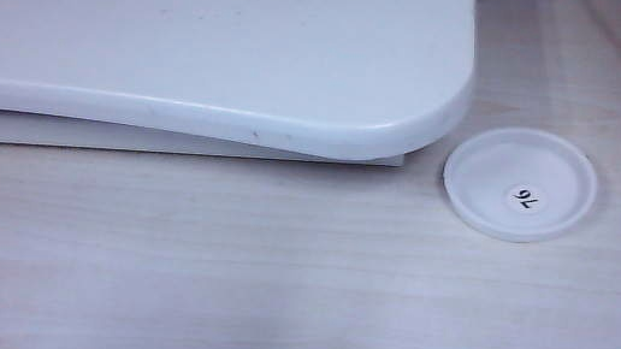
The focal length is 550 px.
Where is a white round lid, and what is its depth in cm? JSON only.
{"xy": [521, 183], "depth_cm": 26.4}
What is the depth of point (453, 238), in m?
0.248
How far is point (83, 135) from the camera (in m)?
0.275
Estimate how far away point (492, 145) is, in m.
0.277
